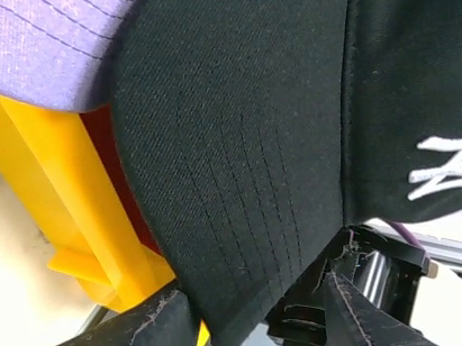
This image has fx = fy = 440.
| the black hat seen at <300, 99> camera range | 13 centimeters |
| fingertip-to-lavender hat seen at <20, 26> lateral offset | 5 centimeters left |
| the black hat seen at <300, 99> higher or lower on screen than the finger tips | higher |
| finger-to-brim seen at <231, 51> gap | 7 centimeters |
